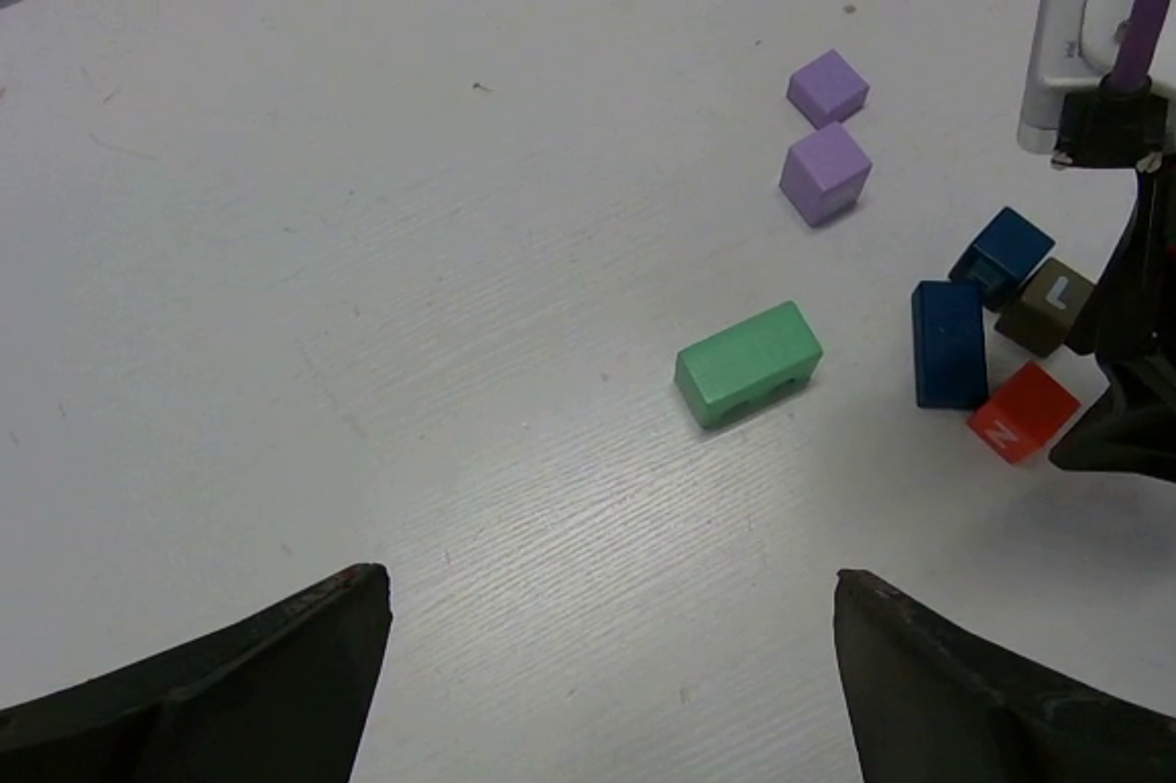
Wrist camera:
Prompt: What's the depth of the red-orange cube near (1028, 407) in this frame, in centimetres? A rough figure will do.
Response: 35 cm

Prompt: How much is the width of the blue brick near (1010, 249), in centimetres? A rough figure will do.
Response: 4 cm

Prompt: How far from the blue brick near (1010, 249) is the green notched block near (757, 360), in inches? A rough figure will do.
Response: 5 in

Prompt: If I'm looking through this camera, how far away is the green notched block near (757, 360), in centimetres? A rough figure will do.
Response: 35 cm

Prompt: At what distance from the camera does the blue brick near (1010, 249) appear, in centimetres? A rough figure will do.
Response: 37 cm

